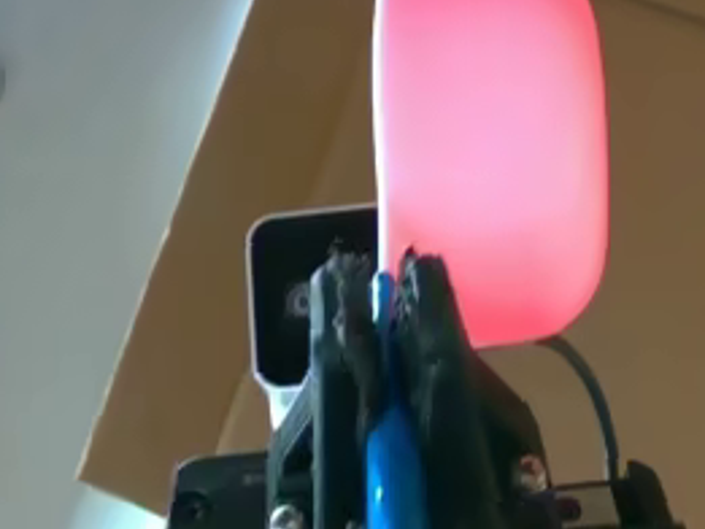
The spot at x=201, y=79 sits 100.0 inches from the camera.
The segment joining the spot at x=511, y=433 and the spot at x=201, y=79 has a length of 98.6 inches.
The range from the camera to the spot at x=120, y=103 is 101.1 inches.
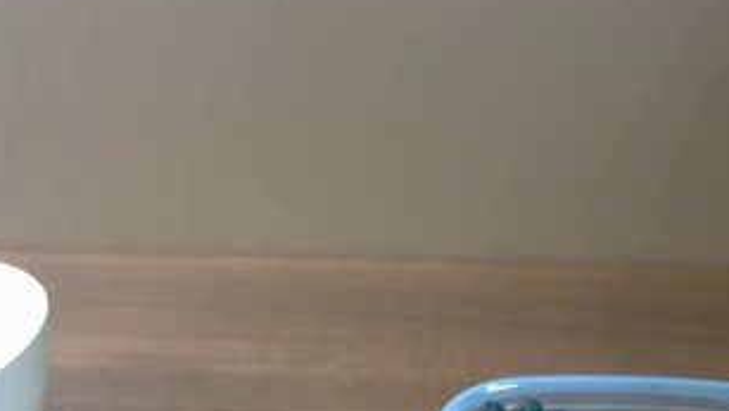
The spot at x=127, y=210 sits 25.9 inches from the camera.
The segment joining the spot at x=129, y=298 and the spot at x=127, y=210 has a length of 3.9 inches.
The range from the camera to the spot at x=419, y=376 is 18.5 inches.
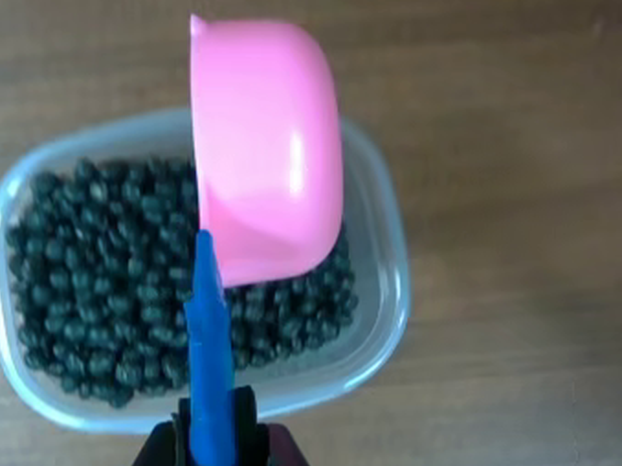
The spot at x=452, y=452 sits 12.0 inches from the camera.
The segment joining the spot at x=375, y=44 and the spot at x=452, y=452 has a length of 8.3 inches.
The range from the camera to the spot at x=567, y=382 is 12.4 inches.
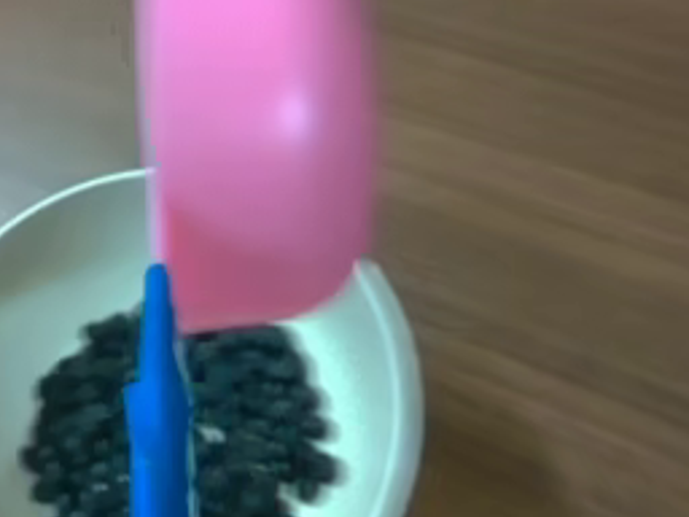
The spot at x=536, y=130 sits 16.4 inches from the camera.
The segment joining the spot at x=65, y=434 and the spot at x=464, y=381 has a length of 6.3 inches.
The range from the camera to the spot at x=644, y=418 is 14.1 inches.
